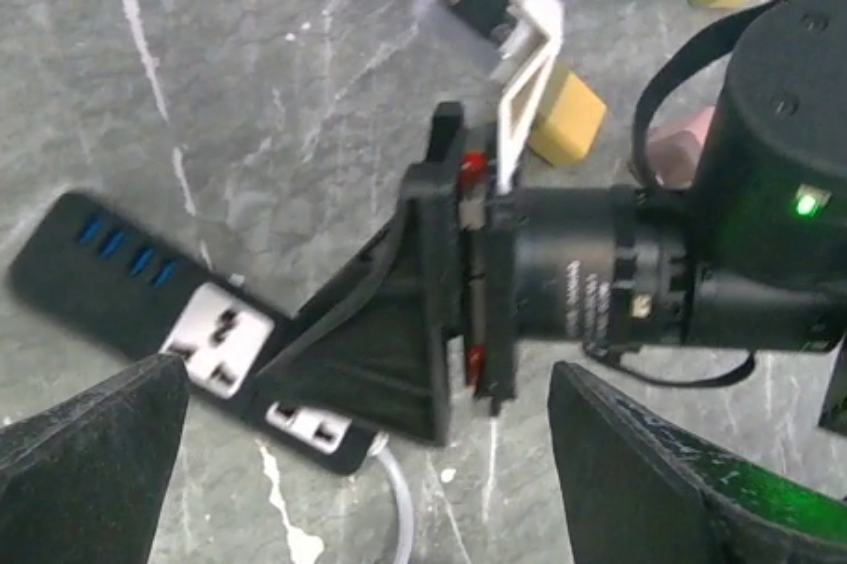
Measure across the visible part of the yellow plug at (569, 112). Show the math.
Physical size: about 4.6 cm
Endpoints: (549, 162), (583, 82)
Size in the image = sqrt((583 - 549)^2 + (162 - 82)^2) = 87 px
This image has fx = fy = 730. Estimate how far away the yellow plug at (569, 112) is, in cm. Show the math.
Depth = focal length * physical size / size in the image = 730 * 4.6 / 87 = 38.6 cm
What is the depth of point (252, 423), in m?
0.305
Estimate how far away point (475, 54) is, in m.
0.222
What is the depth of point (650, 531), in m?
0.098
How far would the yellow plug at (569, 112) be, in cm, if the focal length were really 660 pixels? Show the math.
Depth = focal length * physical size / size in the image = 660 * 4.6 / 87 = 34.9 cm
